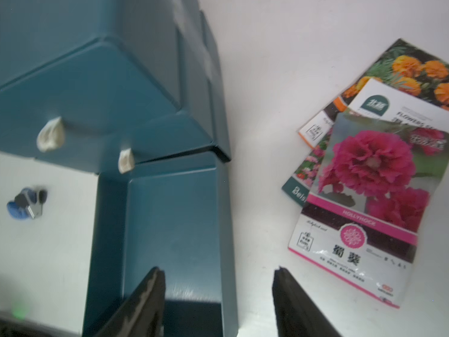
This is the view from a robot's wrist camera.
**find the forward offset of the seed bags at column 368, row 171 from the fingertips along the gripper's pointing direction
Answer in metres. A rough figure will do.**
0.14

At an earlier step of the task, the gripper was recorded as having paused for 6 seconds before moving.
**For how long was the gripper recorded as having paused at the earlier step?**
The gripper was recorded as having paused for 6 seconds.

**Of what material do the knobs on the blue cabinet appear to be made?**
Possibly wood or plastic

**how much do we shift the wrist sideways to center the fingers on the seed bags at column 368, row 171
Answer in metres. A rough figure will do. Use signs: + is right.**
0.18

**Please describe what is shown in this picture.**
A blue cabinet with a drawer pulled out stands on a pale surface beside several overlapping flower seed packets, with the dark tips of a gripper visible at the bottom edge.

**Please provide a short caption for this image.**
Flower seed packets lie beside an open blue drawer.

